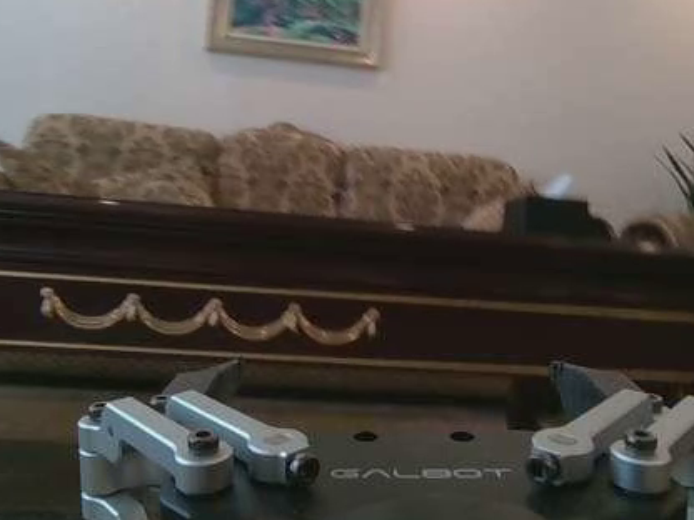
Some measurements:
Operator: Report the point-to-point distance between the table @ (289, 279) and point (59, 445). [meters]
Robot: 0.86m
Operator: From where the camera is, is point (666, 144) the more distant one compared to the table @ (289, 279)? Reply YES or NO.
Robot: YES
Operator: At what distance from the camera does point (397, 94) appear (meters)?
Robot: 3.02m
Operator: From where this photo was taken, how far away is point (40, 45) (meters)?
Robot: 2.85m
Operator: What's the camera depth reading for point (194, 349) (meters)?
Robot: 0.90m
Operator: Distance, point (7, 405) to point (194, 349) (meters)?
Robot: 1.14m
Operator: which is deeper point (272, 89) or point (7, 405)
Robot: Point (272, 89)
Operator: Quick one: depth of point (59, 445) (meters)?
Robot: 1.46m
